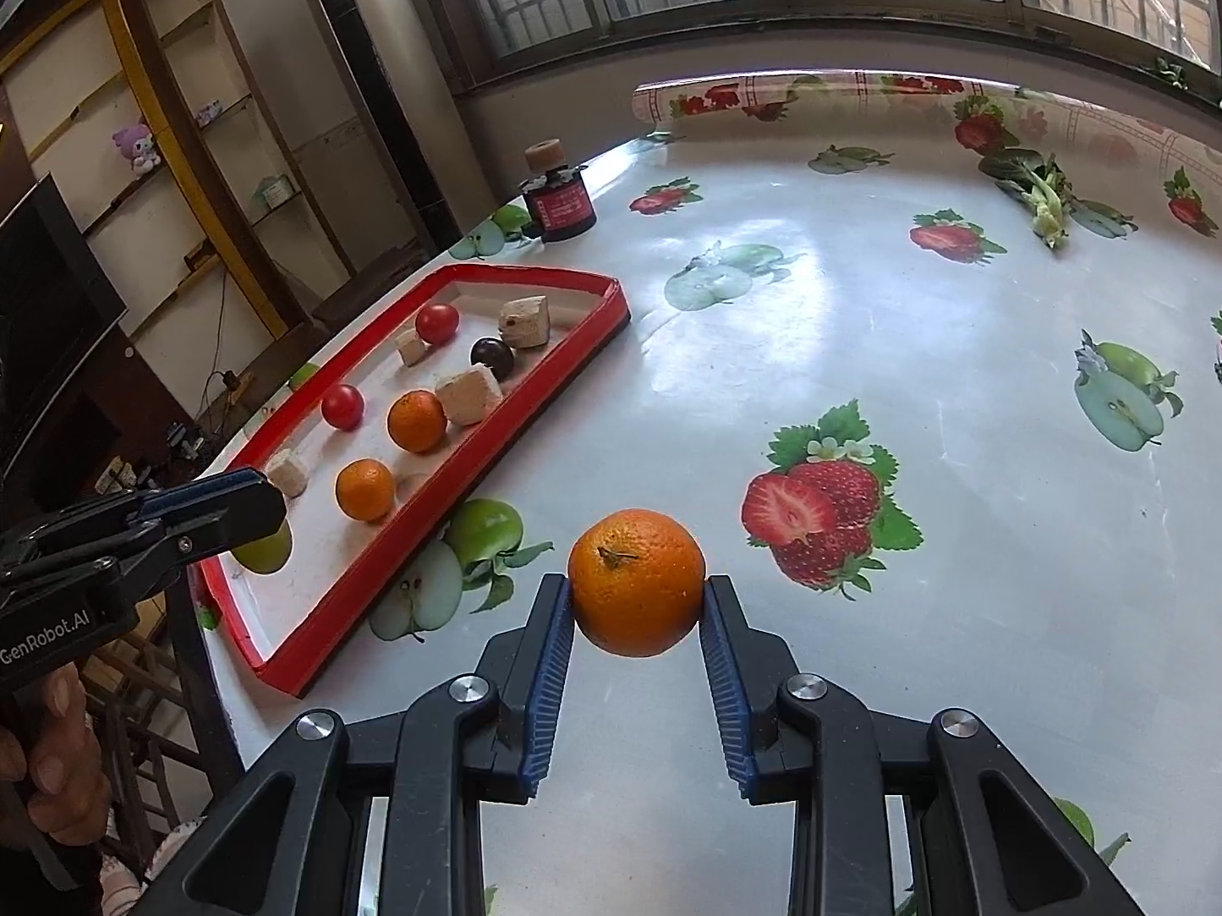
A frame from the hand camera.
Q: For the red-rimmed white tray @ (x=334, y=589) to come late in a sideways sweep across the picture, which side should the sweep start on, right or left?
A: right
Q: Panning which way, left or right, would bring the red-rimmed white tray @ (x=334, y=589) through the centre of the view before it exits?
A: left
